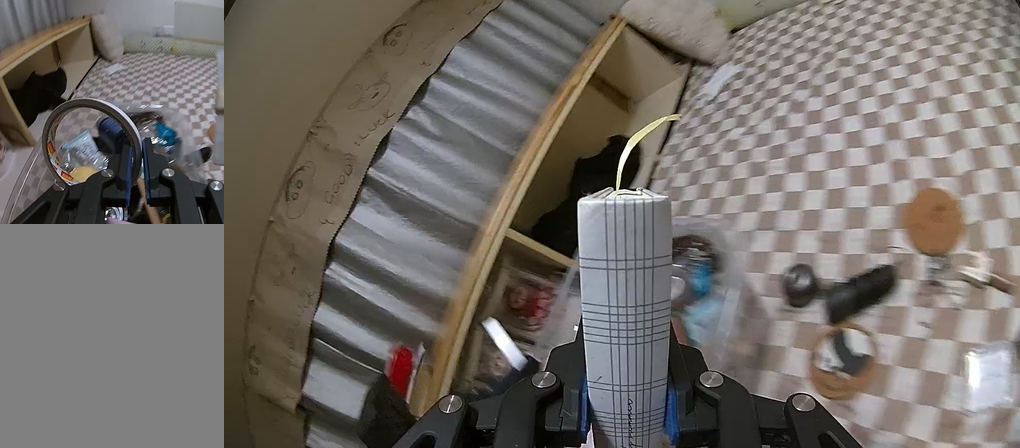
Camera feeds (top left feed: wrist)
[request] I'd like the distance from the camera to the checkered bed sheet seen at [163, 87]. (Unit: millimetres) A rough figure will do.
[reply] 718 mm
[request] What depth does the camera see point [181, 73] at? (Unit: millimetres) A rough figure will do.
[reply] 804 mm
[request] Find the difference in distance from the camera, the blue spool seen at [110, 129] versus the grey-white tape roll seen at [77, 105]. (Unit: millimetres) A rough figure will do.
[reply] 98 mm
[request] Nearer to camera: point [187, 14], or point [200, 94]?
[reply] point [200, 94]
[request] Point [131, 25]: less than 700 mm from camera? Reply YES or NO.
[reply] NO
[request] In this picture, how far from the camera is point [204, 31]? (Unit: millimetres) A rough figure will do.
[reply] 947 mm
